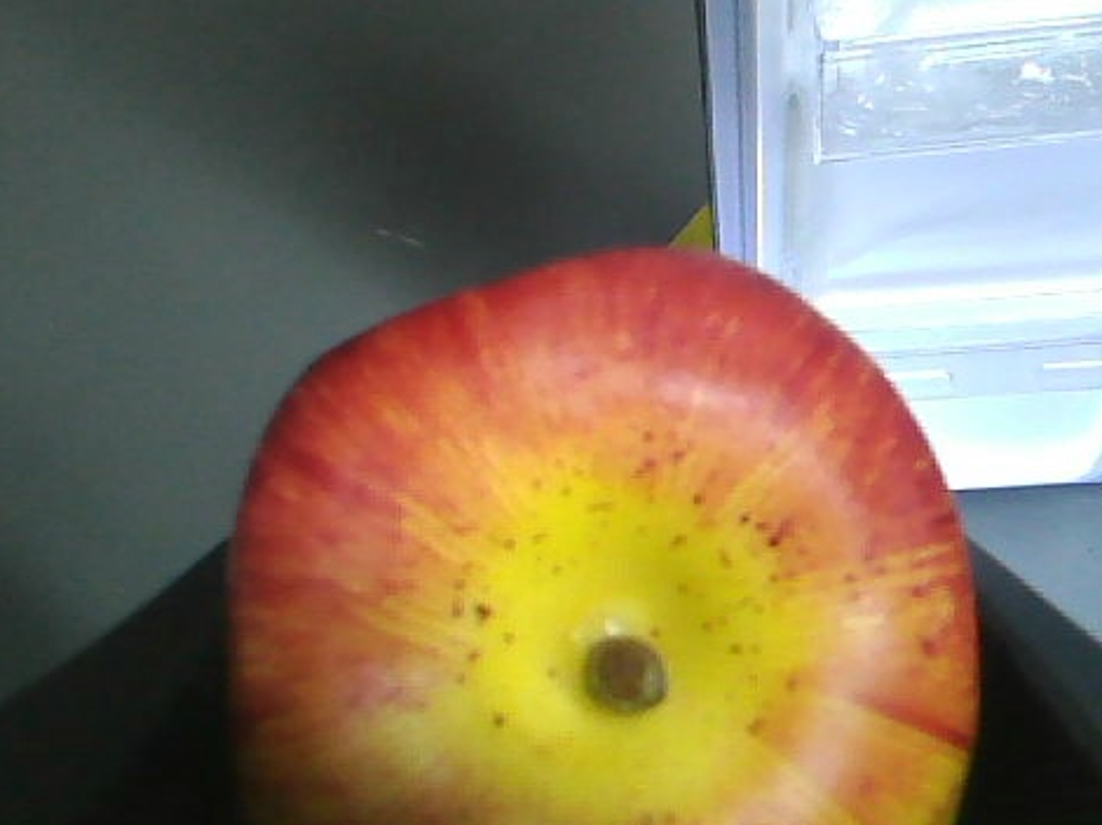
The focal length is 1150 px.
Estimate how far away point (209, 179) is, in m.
1.533
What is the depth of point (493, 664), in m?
0.089
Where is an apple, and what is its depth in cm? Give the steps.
Pixel: (601, 498)
Edge pixels: (230, 581), (971, 581)
Size in pixels = 971 − 230 = 741 px
Actual size ≈ 6.2 cm
Distance from the camera = focal length × actual size ÷ size in pixels = 1150 × 6.2 ÷ 741 = 9.6 cm
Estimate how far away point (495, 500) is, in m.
0.093
